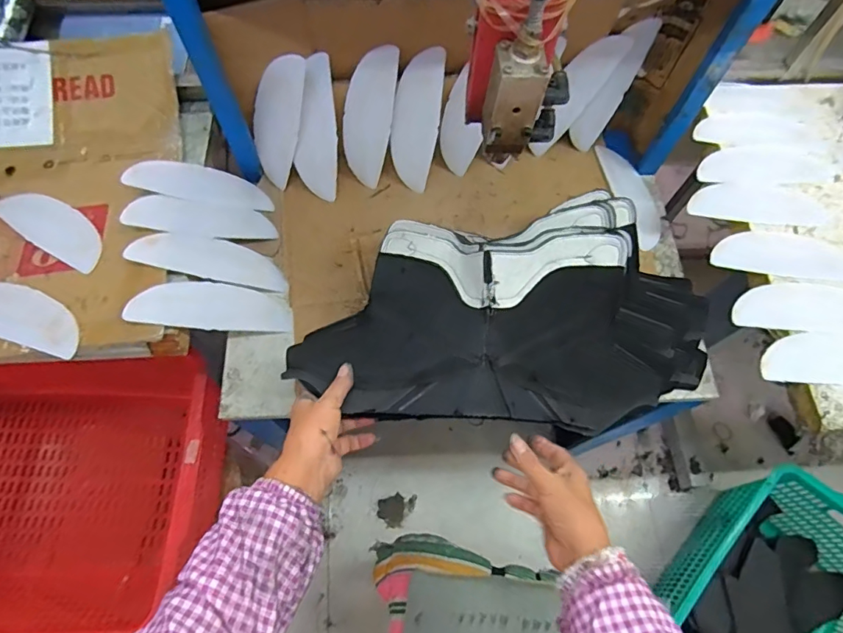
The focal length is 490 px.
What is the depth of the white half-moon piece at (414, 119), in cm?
70.7
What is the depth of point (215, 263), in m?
0.644
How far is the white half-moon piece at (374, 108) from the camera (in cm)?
69.9
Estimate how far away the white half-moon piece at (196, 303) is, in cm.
63.1
